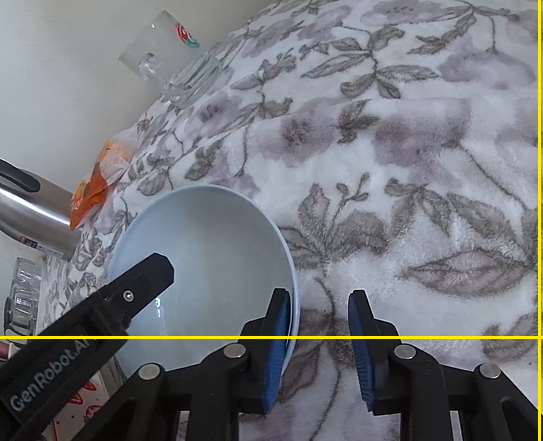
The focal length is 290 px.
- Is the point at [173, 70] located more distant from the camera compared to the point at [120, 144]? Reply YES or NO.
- NO.
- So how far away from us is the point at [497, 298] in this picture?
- 9.1 cm.
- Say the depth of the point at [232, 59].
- 31.9 cm.
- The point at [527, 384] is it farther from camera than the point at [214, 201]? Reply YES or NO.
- NO.
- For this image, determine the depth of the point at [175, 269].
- 16.3 cm.
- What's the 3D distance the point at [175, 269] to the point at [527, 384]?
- 19.3 cm.
